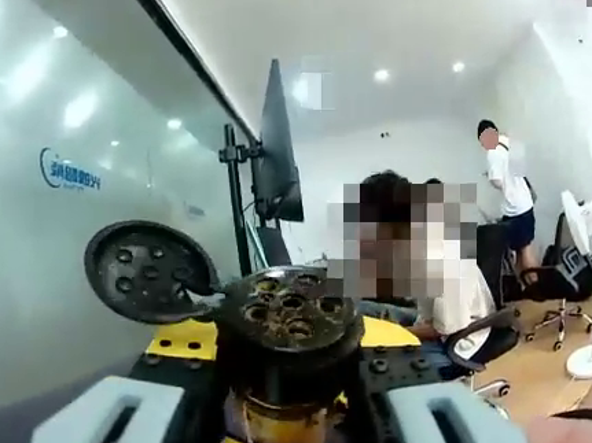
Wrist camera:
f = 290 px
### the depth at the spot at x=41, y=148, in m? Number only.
0.500

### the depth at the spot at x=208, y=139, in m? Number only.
1.830

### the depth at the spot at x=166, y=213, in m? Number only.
1.169

